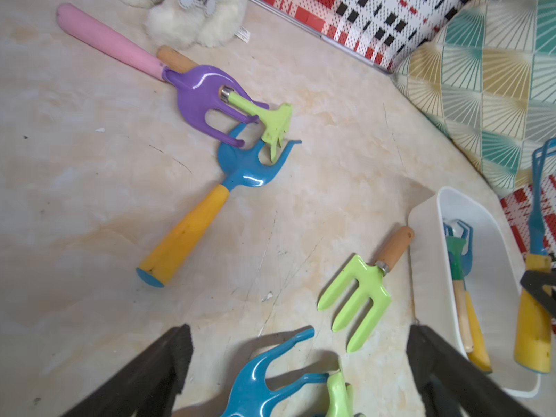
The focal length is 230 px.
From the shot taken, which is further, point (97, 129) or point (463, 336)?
point (463, 336)

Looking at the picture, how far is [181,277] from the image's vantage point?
21.9 cm

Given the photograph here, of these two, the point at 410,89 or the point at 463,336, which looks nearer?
the point at 463,336

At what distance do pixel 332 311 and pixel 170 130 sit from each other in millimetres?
261

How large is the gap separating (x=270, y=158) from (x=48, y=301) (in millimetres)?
233

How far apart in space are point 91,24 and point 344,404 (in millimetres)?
417

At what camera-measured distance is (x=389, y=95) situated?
502 mm

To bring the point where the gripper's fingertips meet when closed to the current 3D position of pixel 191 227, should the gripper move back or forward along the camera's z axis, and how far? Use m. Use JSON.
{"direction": "forward", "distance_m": 0.121}

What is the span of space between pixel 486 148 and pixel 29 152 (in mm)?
724

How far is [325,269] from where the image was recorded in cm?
27.9

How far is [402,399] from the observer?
0.256 m

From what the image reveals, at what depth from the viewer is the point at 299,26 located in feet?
1.560

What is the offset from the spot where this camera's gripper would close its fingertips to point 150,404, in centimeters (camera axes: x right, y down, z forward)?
(-5.1, 1.2, -1.2)

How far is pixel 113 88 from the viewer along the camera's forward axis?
259 mm

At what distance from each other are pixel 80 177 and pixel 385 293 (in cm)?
34.2

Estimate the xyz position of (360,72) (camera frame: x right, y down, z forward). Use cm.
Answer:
(17.8, -27.3, 48.4)

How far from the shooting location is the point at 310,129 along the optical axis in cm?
35.8

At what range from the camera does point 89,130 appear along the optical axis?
0.770ft

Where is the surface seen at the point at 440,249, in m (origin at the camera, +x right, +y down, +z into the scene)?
(0.210, 0.049, 0.284)

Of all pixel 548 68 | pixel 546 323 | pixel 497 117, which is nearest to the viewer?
pixel 546 323

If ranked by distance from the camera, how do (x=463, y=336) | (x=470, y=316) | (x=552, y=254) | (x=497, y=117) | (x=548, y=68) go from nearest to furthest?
1. (x=463, y=336)
2. (x=470, y=316)
3. (x=548, y=68)
4. (x=497, y=117)
5. (x=552, y=254)

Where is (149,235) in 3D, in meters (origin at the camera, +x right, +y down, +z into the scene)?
(-0.114, 0.023, 0.222)

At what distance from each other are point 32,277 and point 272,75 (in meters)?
0.345

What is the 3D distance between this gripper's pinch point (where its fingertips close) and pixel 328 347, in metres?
0.182

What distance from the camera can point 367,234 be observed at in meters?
0.327

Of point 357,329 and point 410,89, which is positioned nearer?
point 357,329

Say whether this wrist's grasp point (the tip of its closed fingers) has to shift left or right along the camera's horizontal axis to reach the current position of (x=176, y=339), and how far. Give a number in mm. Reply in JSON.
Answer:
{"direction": "left", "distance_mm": 48}
